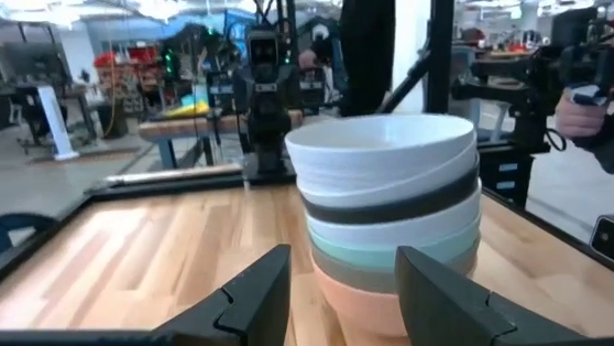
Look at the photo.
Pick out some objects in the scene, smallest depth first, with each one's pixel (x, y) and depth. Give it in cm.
- white bowl: [342, 183]; 24.6 cm
- white bowl: [412, 231]; 24.8 cm
- white bowl: [333, 194]; 25.2 cm
- mint green bowl: [376, 258]; 25.7 cm
- pink bowl: [377, 313]; 28.0 cm
- white bowl: [355, 147]; 35.3 cm
- computer monitor: [570, 28]; 70.8 cm
- wooden workbench: [179, 128]; 166.4 cm
- computer monitor: [37, 62]; 431.2 cm

